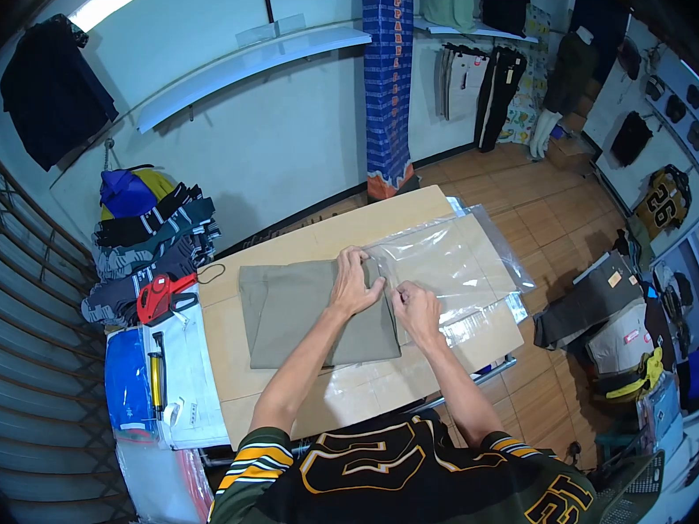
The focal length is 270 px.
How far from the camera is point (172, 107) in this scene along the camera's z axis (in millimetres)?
947

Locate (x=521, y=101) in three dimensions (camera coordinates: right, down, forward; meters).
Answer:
(1.631, -1.541, 1.857)

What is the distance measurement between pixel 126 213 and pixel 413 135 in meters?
1.893

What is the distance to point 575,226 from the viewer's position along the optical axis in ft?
5.332

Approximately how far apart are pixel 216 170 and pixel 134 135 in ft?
1.910

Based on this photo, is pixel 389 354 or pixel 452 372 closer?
pixel 452 372

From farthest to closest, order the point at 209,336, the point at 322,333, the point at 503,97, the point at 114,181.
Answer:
the point at 503,97, the point at 114,181, the point at 209,336, the point at 322,333

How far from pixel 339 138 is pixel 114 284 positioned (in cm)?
152.6

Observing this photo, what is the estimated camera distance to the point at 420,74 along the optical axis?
1488mm

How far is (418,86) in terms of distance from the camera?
1556 millimetres

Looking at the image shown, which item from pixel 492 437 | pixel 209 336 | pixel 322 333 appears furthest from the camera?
pixel 209 336

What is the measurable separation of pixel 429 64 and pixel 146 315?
82.31 inches

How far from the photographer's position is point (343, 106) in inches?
59.57

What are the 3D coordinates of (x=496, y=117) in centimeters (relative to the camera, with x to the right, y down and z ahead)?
(123.1, -121.9, 179.6)

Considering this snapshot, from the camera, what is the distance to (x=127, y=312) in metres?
0.670

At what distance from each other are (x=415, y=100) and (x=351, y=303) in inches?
65.51

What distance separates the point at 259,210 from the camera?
5.698 feet

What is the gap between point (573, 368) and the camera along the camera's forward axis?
1.247 m

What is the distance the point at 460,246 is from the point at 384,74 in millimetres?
1064

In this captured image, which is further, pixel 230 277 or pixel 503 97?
pixel 503 97

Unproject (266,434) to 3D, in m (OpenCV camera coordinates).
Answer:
(-0.115, 0.238, 0.308)

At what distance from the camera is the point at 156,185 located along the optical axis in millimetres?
1102

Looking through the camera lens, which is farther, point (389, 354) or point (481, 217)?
point (481, 217)
